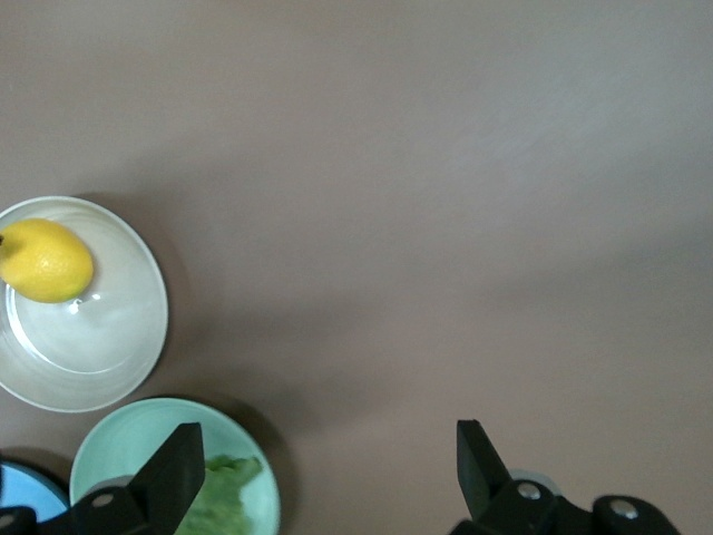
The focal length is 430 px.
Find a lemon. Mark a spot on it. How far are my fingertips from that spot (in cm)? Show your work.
Where the fingertips would meet: at (330, 426), depth ≈ 16.4 cm
Lemon: at (46, 262), depth ≈ 34.1 cm
Forward = object depth - fingertip depth = 34.1 - 16.4 = 17.7 cm
Right of the fingertips ≈ -23.9 cm
Down from the fingertips ≈ -6.5 cm
Straight-line distance = √(forward² + right² + down²) = √(17.7² + (-23.9)² + (-6.5)²) = 30.4 cm
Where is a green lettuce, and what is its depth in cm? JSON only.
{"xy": [216, 512], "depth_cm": 39.1}
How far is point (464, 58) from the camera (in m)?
0.355
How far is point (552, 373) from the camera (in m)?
0.377
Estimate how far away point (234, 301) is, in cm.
39.1
